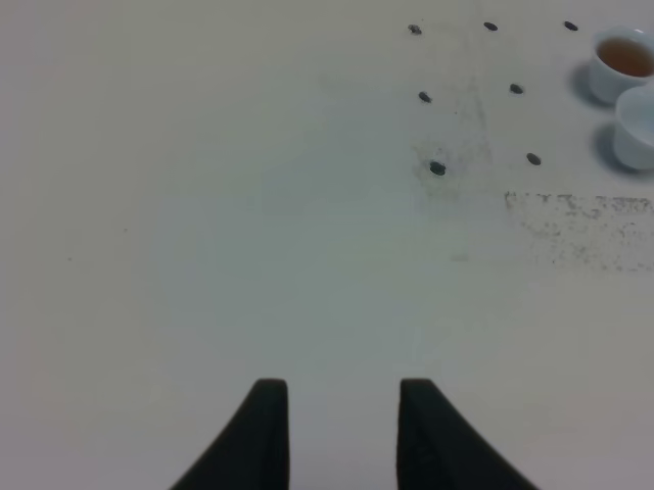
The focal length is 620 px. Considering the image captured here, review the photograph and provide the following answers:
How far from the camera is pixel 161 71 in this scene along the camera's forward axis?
46.9 centimetres

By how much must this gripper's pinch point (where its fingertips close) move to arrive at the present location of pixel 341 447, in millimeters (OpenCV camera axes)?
(1, 76, 207)

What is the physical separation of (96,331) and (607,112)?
1.305 ft

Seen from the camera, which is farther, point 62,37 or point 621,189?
point 62,37

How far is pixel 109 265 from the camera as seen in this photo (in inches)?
14.90

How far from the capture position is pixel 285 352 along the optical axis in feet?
1.17

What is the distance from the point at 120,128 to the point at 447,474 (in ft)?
1.33

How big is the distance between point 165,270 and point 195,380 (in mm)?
75

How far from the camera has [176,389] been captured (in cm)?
34.0

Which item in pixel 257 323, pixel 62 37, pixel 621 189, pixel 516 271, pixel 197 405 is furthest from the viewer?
pixel 62 37

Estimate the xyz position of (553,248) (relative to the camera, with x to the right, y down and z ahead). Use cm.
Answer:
(14.6, 0.0, 41.2)

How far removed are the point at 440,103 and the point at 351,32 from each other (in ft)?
0.33

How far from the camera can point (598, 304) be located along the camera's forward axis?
0.39 meters

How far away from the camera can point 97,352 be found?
1.143ft

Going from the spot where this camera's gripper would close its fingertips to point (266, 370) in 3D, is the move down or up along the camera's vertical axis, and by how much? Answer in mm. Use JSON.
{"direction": "down", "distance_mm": 38}

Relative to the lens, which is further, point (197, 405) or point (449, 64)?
point (449, 64)

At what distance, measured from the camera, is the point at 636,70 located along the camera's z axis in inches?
18.28

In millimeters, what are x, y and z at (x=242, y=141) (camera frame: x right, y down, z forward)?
(-64, -76, 440)

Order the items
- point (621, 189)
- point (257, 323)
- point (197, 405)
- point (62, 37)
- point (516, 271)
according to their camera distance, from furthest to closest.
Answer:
point (62, 37) > point (621, 189) > point (516, 271) > point (257, 323) > point (197, 405)

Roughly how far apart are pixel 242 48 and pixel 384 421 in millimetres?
309

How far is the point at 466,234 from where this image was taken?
41.2cm

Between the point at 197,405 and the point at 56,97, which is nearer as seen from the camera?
the point at 197,405

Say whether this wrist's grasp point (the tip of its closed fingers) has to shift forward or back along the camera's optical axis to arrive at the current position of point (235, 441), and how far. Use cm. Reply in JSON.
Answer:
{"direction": "back", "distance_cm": 3.0}

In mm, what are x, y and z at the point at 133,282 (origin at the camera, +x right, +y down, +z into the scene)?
(-120, 20, 374)

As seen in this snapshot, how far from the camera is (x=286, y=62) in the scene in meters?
0.48

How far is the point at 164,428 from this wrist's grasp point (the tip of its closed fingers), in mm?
234

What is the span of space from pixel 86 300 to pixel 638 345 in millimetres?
330
